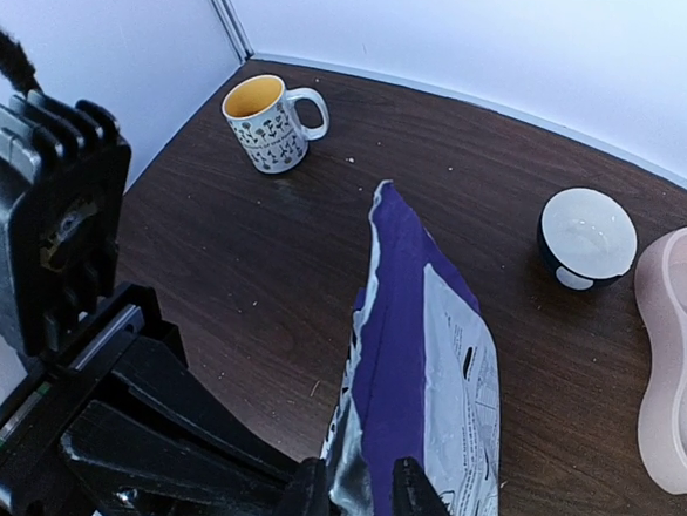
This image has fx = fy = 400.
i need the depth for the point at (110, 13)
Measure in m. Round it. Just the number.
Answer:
0.51
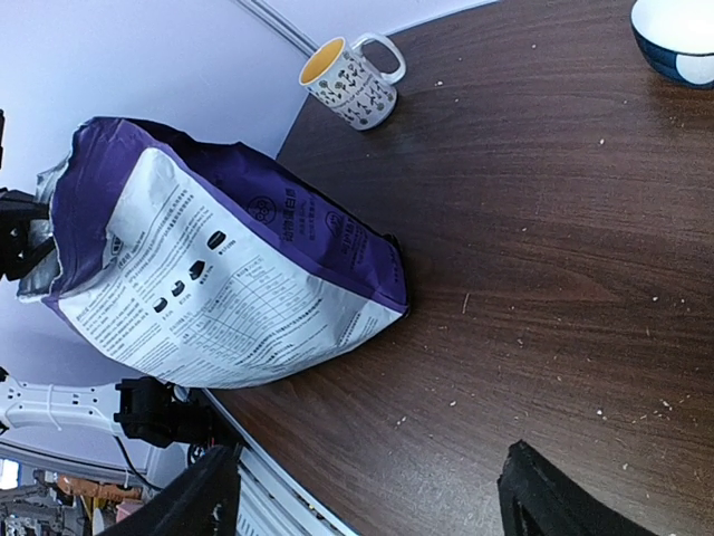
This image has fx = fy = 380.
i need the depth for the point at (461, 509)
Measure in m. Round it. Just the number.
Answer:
0.25
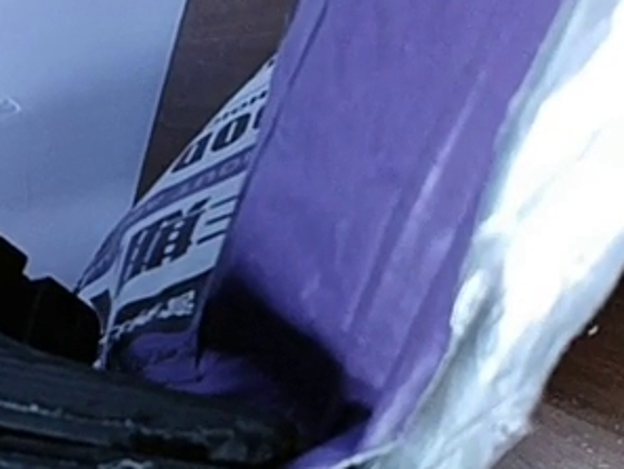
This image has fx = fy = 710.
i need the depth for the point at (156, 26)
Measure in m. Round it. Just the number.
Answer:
0.73
